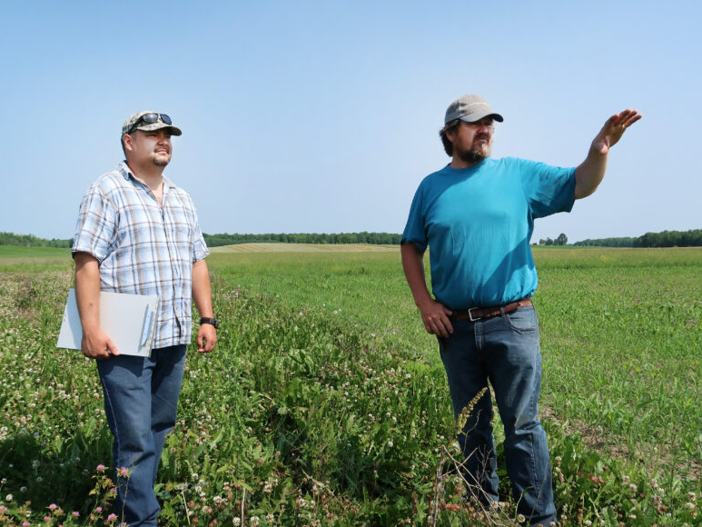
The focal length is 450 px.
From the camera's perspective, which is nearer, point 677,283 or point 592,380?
point 592,380

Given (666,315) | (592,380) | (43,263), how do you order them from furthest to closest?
(43,263) > (666,315) > (592,380)

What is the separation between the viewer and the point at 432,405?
3.87 m

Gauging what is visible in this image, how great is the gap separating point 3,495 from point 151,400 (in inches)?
48.5

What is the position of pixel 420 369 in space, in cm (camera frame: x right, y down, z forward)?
(76, 114, 487)

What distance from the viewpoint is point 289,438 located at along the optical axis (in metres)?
3.55

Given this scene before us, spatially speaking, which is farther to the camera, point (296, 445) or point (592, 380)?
point (592, 380)

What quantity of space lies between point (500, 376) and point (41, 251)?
260 ft

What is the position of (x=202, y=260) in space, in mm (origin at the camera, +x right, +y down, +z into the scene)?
(-984, -21, 2980)

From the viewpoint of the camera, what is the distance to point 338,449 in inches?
124

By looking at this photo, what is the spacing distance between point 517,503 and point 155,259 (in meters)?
2.39

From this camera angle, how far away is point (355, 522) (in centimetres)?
246

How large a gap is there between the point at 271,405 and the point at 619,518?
9.03 feet

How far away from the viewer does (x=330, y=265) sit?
1156 inches

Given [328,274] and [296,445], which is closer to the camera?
[296,445]

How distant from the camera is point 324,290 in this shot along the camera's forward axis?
52.6 ft

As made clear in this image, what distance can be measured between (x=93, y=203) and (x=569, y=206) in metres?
2.66

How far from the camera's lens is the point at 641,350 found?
691 centimetres

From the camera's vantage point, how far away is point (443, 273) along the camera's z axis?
2675 millimetres

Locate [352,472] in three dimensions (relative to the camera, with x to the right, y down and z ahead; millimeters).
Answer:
(13, 1437, 3094)

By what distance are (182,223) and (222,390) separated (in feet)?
6.99

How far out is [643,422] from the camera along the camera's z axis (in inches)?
158

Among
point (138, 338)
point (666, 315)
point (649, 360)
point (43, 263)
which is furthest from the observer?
point (43, 263)
